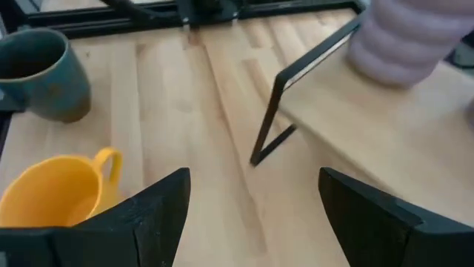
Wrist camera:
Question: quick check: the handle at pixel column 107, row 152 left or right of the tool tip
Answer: Left

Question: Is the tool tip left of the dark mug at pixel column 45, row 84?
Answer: No

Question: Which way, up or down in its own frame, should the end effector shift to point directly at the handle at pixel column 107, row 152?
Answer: Down

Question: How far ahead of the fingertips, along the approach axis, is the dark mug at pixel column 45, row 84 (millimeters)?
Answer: Approx. 203 millimetres

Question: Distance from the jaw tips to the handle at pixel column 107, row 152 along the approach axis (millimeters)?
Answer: Approx. 150 millimetres

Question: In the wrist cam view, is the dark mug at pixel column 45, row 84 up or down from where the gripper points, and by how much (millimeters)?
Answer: 10 millimetres up

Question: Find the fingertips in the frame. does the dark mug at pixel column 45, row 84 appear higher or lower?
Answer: Higher

